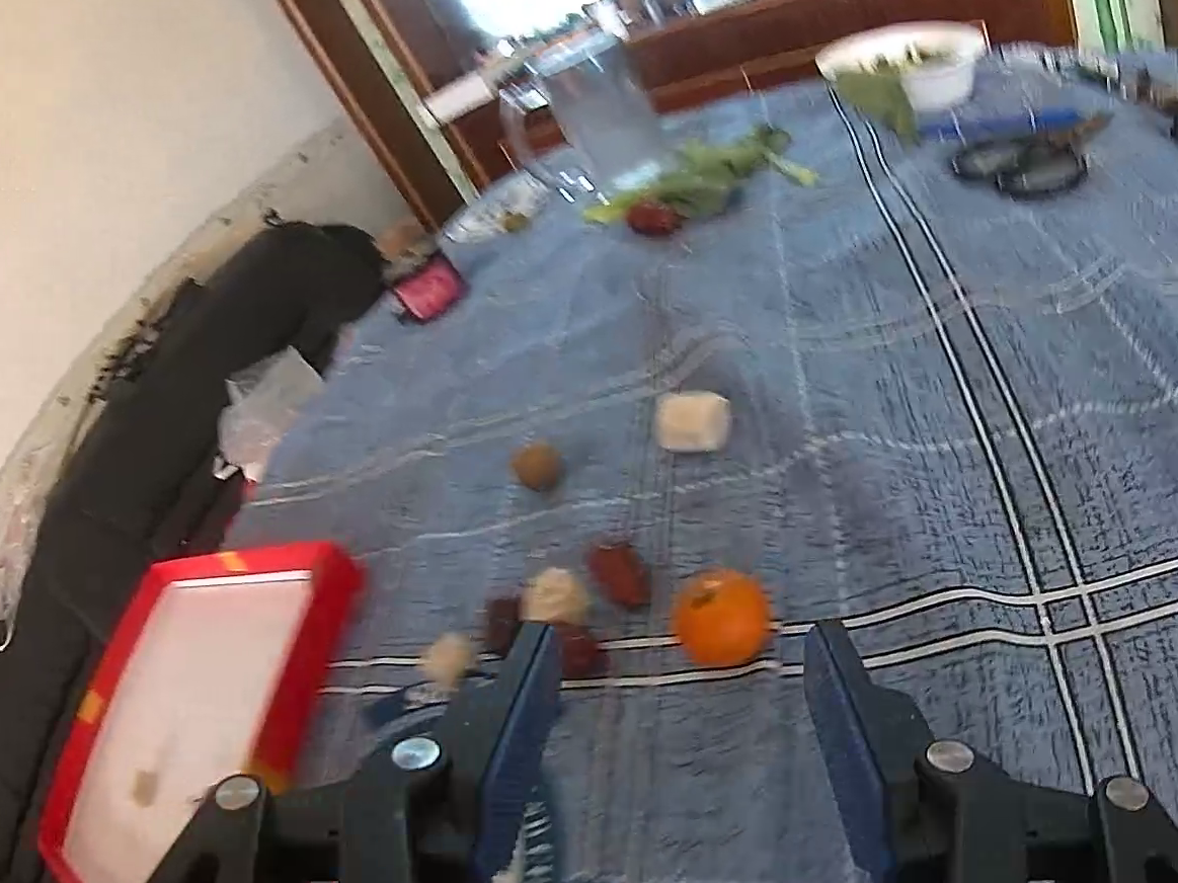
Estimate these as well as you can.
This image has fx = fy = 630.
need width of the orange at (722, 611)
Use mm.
30 millimeters
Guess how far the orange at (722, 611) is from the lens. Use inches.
7 inches
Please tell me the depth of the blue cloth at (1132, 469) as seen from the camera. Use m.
0.18 meters
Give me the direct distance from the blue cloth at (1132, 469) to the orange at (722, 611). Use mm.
154 millimeters
